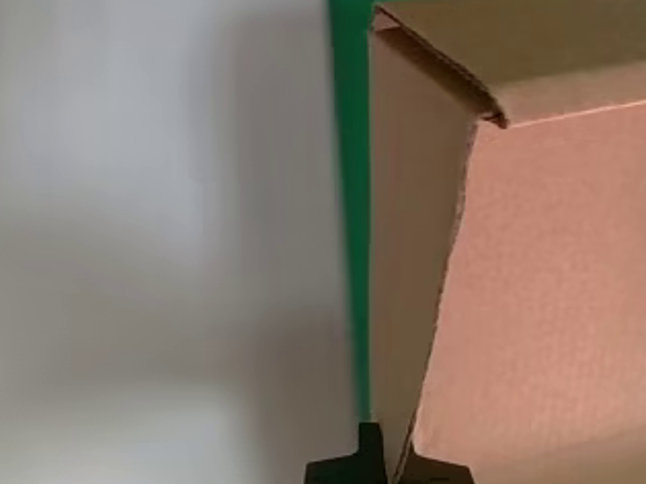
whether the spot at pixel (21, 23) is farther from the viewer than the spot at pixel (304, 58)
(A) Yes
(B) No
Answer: B
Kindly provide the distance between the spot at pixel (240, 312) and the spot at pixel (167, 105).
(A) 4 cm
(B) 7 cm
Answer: B
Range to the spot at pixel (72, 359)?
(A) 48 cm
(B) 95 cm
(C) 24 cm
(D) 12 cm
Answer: C
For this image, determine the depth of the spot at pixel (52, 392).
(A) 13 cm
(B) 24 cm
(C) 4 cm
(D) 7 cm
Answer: B
